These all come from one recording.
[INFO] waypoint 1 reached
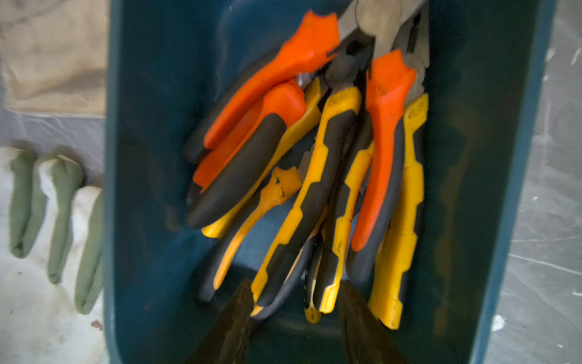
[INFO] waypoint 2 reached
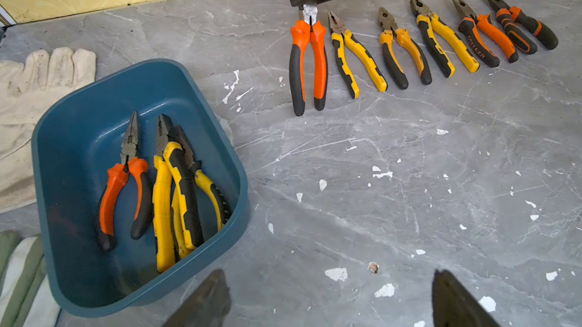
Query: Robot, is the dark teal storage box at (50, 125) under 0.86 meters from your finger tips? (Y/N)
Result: Y
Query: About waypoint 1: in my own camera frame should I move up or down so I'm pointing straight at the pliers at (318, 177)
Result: Up
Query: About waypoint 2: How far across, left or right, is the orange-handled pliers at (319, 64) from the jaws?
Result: 0.007 meters to the left
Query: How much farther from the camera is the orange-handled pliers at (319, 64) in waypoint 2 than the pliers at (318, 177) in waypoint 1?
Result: 0.245 meters
